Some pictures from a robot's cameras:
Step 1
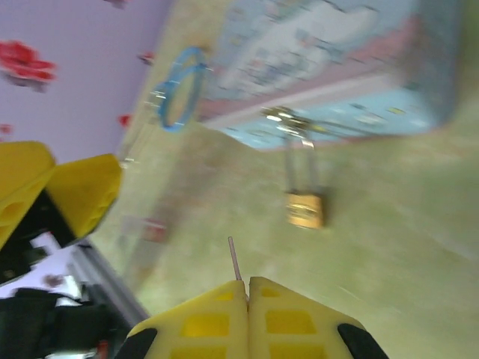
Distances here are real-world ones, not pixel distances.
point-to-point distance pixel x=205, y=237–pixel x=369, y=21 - 24.8cm.
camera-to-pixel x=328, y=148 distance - 23.4cm.
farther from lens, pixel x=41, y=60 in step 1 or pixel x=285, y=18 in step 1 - Pixel x=41, y=60 in step 1.
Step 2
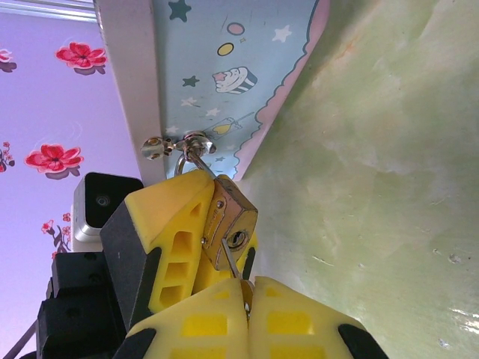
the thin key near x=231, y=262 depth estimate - 11.9cm.
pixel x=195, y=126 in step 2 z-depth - 14.4cm.
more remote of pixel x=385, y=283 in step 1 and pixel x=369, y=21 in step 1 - Pixel x=385, y=283 in step 1.
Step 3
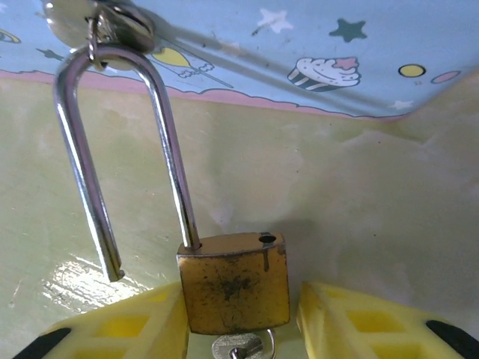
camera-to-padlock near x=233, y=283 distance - 8.0cm.
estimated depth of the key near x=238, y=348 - 9.3cm.
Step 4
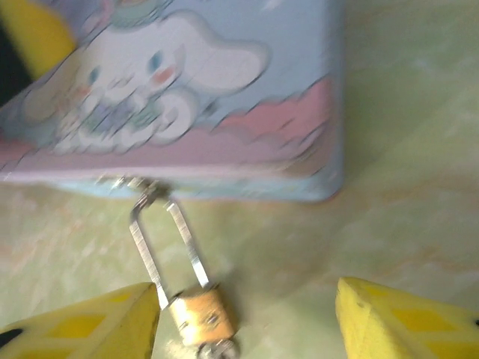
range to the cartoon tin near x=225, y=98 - 9.6cm.
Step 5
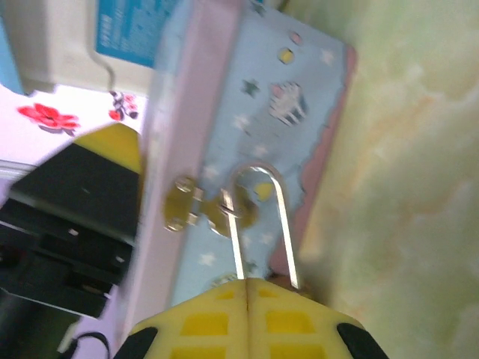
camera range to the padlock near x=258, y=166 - 12.0cm.
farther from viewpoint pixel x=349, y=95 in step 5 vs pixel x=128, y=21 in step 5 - Pixel x=128, y=21 in step 5.
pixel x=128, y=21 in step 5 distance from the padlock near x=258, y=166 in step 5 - 15.3cm.
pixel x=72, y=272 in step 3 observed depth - 10.2cm.
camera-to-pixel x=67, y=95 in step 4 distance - 13.1cm.
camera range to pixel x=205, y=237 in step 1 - 31.9cm.
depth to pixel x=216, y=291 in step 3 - 8.0cm.
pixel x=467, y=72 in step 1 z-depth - 17.5cm.
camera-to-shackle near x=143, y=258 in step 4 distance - 17.9cm.
